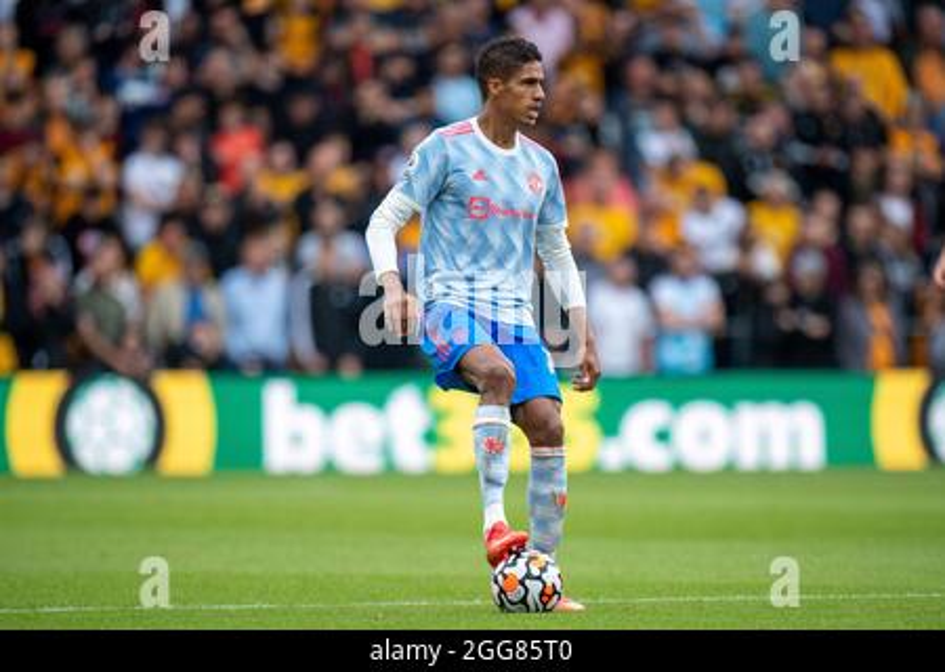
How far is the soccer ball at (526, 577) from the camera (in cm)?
943.8
